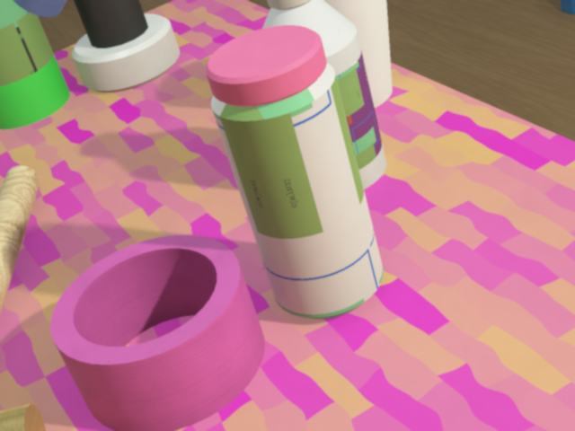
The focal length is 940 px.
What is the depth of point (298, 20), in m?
0.544
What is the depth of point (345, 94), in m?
0.560
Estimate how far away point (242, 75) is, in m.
0.424
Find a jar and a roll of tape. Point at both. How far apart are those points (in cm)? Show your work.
Jar: pixel (296, 169), depth: about 44.3 cm
Roll of tape: pixel (173, 362), depth: about 43.9 cm
Offset in the image plane: about 10.7 cm
Depth offset = 44.3 - 43.9 = 0.4 cm
Straight-line distance = sqrt(offset in the image plane^2 + depth offset^2) = sqrt(10.7^2 + 0.4^2) = 10.7 cm
